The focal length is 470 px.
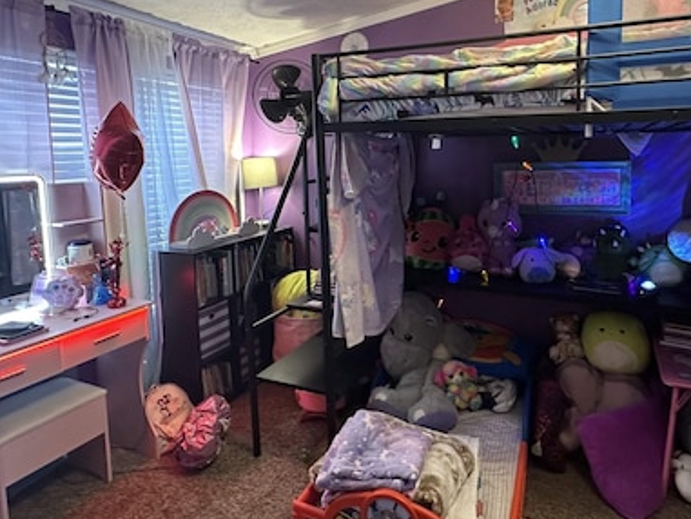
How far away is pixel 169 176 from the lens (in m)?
3.01

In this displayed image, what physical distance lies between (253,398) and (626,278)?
6.56 feet

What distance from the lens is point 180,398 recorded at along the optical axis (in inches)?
111

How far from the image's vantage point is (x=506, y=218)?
264cm

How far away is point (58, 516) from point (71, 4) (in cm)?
237

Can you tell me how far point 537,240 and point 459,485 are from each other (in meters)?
1.39

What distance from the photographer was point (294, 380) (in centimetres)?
245

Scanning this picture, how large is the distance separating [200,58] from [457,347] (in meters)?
2.47

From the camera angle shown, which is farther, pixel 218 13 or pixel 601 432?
pixel 218 13

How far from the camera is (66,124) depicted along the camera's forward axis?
2472 mm

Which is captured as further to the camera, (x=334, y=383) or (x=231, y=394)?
(x=231, y=394)

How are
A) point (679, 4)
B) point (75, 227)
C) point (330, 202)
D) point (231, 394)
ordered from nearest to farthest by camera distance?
point (679, 4) → point (330, 202) → point (75, 227) → point (231, 394)

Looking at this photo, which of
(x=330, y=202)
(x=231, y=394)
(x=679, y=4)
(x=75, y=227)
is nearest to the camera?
(x=679, y=4)

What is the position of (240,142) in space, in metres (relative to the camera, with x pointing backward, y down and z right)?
(-3.52, -0.90, -0.77)

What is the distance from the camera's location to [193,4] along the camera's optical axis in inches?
101

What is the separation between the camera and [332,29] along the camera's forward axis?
3126mm

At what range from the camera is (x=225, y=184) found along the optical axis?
3447 millimetres

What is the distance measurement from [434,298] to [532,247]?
785 millimetres

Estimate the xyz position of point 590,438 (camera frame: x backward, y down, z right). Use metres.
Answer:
(-2.14, 0.79, 1.11)

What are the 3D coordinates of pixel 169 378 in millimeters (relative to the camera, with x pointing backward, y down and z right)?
(-3054, 675, -1027)

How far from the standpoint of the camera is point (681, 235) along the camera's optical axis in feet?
7.08

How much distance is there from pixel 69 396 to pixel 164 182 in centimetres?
129

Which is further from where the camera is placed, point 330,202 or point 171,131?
point 171,131
